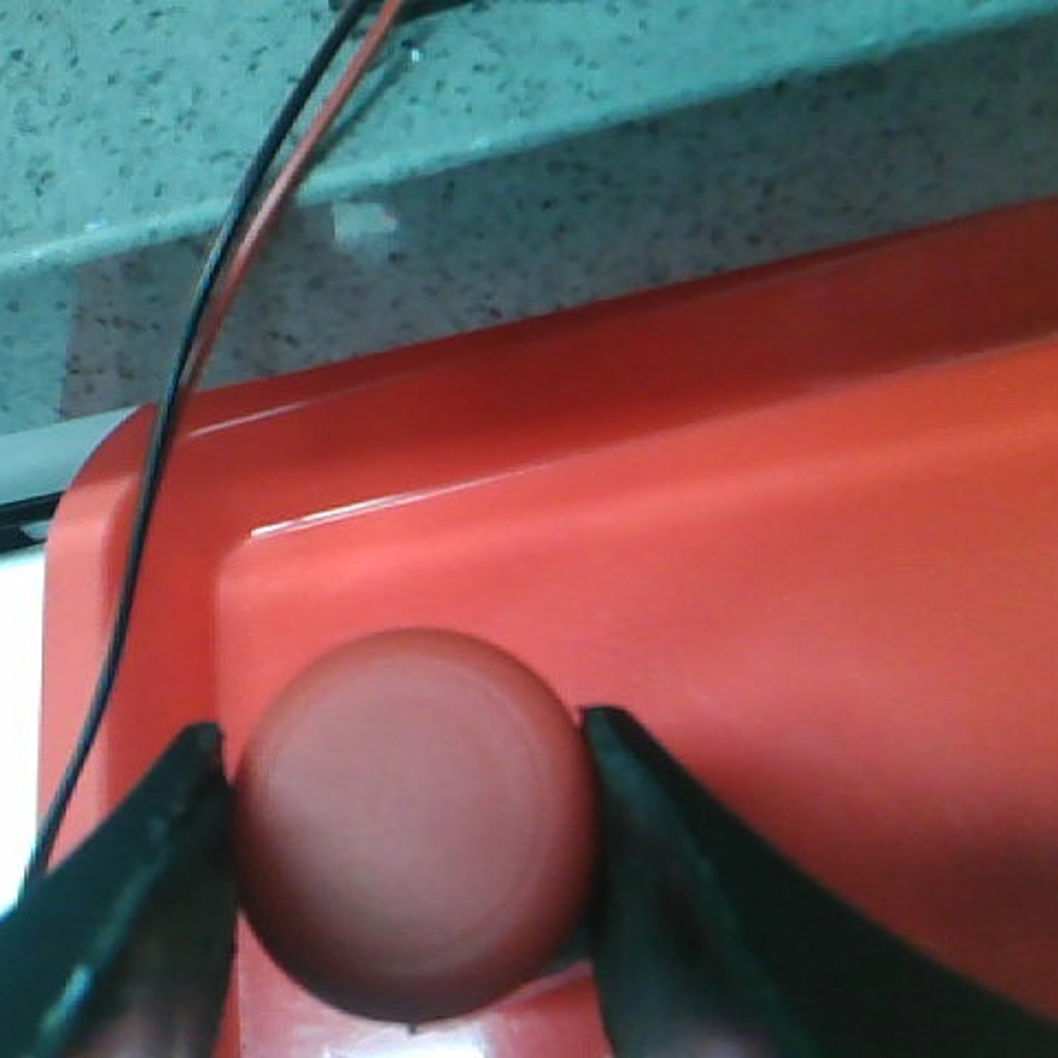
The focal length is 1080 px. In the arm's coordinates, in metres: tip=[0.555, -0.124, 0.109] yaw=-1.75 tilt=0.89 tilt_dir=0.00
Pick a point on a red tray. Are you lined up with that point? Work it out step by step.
Red tray: pixel (781, 512)
Going straight down, the gripper lands at: (422, 801)
Offset right in the picture ≈ 0.054 m
Offset up in the picture ≈ 0.072 m
Picture right, in the arm's axes = (cos(yaw), sin(yaw)) = (cos(-1.75), sin(-1.75)) = (-0.178, -0.984)
Picture up, in the arm's axes = (-sin(yaw), cos(yaw)) = (0.984, -0.178)
Move = offset right · picture right + offset up · picture up = 0.054 · (-0.178, -0.984) + 0.072 · (0.984, -0.178) = (0.061, -0.066) m
Target = tip + move = (0.555, -0.124) + (0.061, -0.066) = (0.616, -0.190) m
Distance to move = √(0.061² + (-0.066)²) = 0.090 m
Lined up (within 0.02 m)? 0.090 ≥ 0.02, so no
